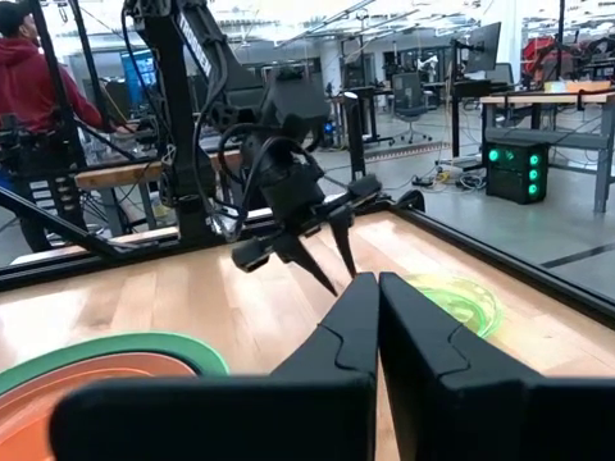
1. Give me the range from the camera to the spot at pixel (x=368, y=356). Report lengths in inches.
2.5 in
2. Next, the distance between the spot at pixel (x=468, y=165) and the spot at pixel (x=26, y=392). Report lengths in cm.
391.1 cm
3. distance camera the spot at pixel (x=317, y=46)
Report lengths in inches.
192.8 in
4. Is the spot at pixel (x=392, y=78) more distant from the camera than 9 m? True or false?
False
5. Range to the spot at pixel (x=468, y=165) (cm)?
378.3 cm
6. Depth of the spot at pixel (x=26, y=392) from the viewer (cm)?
36.7 cm
